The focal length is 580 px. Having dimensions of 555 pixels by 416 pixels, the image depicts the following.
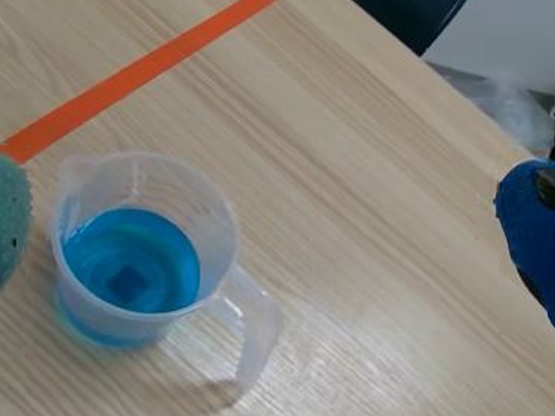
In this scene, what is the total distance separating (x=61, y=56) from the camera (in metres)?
0.43

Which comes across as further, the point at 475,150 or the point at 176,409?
the point at 475,150

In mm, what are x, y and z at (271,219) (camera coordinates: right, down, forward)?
(-4, 8, 435)

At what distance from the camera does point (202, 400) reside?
14.05 inches

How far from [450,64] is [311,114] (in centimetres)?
135.8

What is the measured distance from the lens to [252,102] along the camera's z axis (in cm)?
47.9

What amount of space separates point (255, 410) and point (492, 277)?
24.2 cm

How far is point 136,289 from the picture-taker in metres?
0.36

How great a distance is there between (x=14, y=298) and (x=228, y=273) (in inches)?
5.24

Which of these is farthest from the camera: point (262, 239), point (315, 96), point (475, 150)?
point (475, 150)

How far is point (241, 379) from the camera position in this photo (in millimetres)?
367

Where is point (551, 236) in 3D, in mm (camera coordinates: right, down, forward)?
(47, 5, 97)

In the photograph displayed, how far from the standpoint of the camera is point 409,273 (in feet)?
1.51

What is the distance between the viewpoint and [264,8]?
1.768 ft

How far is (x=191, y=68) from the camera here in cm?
47.1

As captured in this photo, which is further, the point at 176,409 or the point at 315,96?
the point at 315,96

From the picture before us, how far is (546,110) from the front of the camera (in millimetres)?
1881

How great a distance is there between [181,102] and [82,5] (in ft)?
0.37

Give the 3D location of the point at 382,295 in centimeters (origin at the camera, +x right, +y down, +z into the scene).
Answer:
(8.0, 6.6, 44.0)

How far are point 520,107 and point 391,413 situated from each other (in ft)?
5.42

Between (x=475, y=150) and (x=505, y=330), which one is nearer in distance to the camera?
(x=505, y=330)

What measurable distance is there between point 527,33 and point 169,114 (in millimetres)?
1459

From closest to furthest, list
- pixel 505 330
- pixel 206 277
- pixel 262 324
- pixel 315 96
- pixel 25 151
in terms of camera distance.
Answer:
pixel 262 324, pixel 206 277, pixel 25 151, pixel 505 330, pixel 315 96
